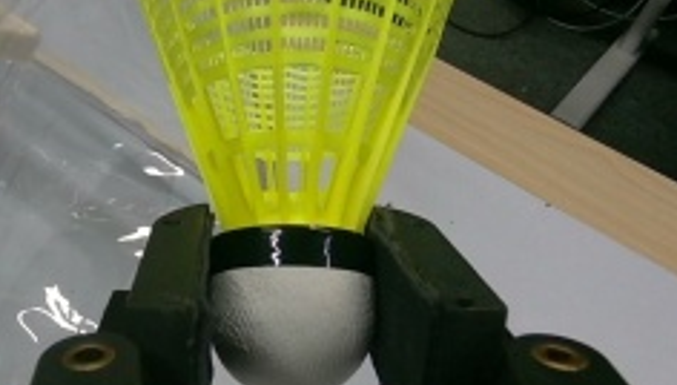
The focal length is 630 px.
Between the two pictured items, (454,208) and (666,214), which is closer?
(454,208)

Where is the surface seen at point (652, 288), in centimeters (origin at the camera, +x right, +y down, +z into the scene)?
(15.8, 5.0, 34.5)

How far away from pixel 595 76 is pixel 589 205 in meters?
1.224

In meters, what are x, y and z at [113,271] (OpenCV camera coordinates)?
(-0.110, 0.038, 0.290)

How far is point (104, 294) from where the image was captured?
0.282 meters

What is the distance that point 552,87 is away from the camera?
1.522m

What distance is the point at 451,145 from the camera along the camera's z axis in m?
0.423

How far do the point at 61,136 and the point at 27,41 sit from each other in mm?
128

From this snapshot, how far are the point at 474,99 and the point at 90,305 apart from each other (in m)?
0.300

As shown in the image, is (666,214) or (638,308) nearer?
(638,308)

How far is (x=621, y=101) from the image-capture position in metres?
1.513

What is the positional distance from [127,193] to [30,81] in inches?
4.47

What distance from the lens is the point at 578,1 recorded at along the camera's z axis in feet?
5.680

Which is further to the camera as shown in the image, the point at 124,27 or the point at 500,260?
the point at 124,27

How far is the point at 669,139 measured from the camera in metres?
1.455

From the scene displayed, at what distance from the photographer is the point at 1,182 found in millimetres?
314

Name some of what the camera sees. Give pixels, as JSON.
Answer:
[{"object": "yellow shuttlecock", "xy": [296, 61]}]

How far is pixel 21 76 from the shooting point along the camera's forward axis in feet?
1.211
